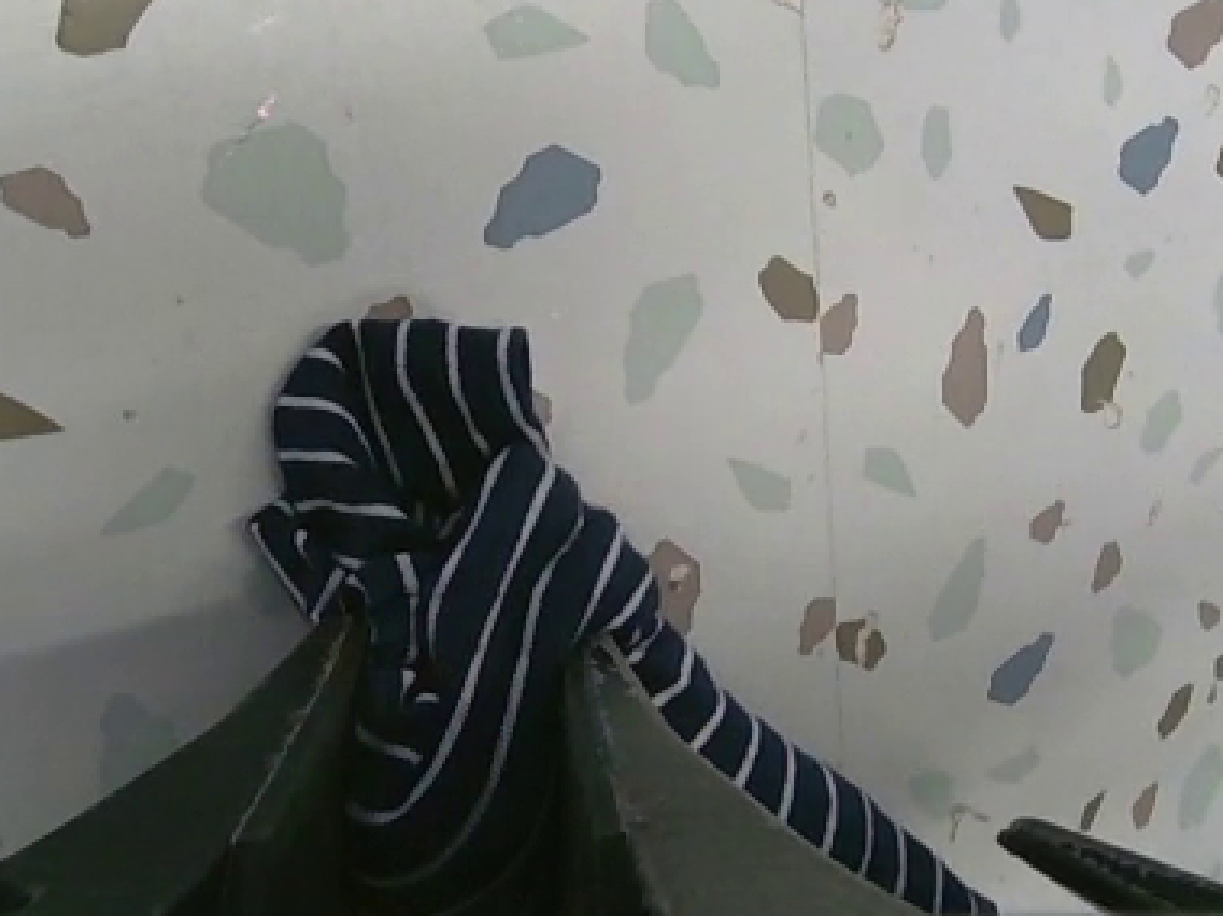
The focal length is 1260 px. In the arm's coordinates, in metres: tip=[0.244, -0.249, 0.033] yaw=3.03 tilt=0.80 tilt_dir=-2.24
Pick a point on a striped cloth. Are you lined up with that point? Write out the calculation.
Striped cloth: pixel (430, 517)
Spot straight below the gripper: (464, 653)
Gap right in the image: about 0.000 m
Gap up in the image: about 0.014 m
Image right, in the arm's axes = (cos(yaw), sin(yaw)) = (cos(3.03), sin(3.03)) = (-0.994, 0.111)
Image up, in the arm's axes = (-sin(yaw), cos(yaw)) = (-0.111, -0.994)
Move = gap right * image right + gap up * image up = 0.000 * (-0.994, 0.111) + 0.014 * (-0.111, -0.994) = (-0.002, -0.014) m
New position = tip + move = (0.244, -0.249) + (-0.002, -0.014) = (0.242, -0.263) m
Distance to move = sqrt((-0.002)^2 + (-0.014)^2) = 0.014 m
Lined up (within 0.02 m)? 0.014 < 0.02, so yes
